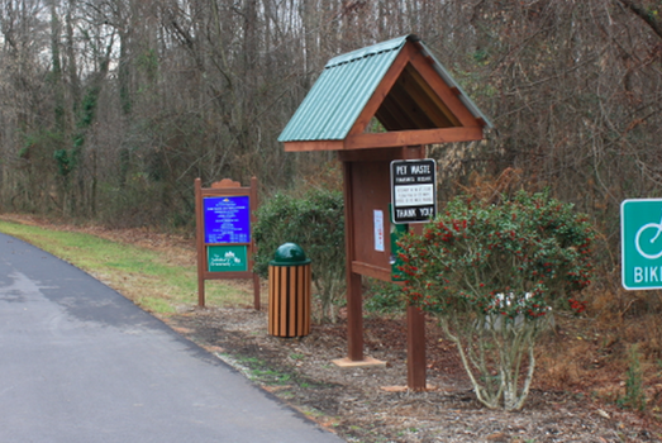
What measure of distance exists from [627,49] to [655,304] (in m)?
3.36

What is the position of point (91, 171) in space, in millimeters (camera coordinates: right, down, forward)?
(-10540, -2205, 37853)

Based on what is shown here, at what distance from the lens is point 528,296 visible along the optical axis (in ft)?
23.5

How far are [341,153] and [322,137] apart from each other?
1.21 metres

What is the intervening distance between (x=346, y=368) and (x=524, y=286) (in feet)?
10.6

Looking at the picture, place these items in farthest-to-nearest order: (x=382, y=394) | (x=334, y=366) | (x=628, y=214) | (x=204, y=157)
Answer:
(x=204, y=157) → (x=334, y=366) → (x=382, y=394) → (x=628, y=214)

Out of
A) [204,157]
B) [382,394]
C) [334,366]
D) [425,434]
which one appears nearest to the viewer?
[425,434]

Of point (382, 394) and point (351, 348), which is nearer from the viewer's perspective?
point (382, 394)

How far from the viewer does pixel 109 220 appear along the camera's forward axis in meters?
36.0

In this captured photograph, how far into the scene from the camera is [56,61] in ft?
129

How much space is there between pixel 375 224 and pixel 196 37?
735 inches

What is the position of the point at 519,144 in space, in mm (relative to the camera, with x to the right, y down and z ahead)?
(2749, -1115, 12846)

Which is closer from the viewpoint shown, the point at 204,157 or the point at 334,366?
the point at 334,366

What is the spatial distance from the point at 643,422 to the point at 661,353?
3.22 metres

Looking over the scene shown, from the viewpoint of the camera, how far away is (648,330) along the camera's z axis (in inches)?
421

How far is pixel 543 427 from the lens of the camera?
23.0 ft

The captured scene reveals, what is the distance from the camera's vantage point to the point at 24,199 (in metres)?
46.2

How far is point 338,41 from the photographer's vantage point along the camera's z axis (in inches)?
688

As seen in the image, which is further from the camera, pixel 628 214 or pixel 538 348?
pixel 538 348

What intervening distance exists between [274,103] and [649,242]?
22.2 metres

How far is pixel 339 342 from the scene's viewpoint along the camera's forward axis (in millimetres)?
11531

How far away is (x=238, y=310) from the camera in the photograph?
1435 centimetres

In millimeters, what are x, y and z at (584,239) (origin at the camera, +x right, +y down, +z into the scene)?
(2136, 158, 7426)
